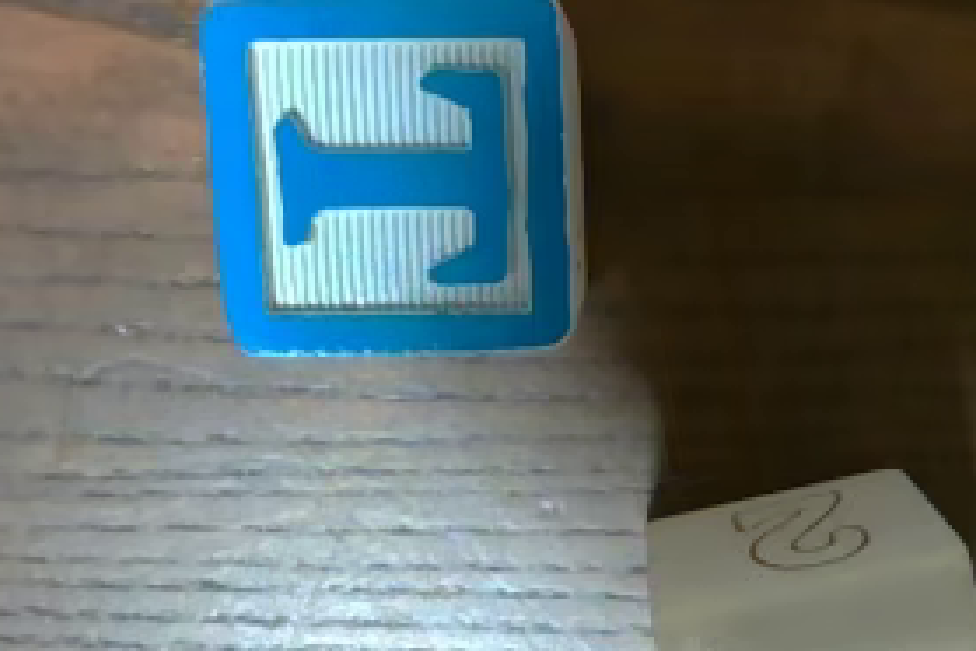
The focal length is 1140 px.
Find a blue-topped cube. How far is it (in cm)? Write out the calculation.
Location: (393, 96)
Endpoints: (213, 181), (580, 165)
Span in pixels = √((580 − 213)² + (181 − 165)²) = 367 px
Actual span ≈ 3.1 cm
Distance = focal length × actual span / span in pixels = 1140 × 3.1 / 367 = 9.6 cm
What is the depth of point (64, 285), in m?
0.127
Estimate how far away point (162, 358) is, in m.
0.129
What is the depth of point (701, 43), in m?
0.123
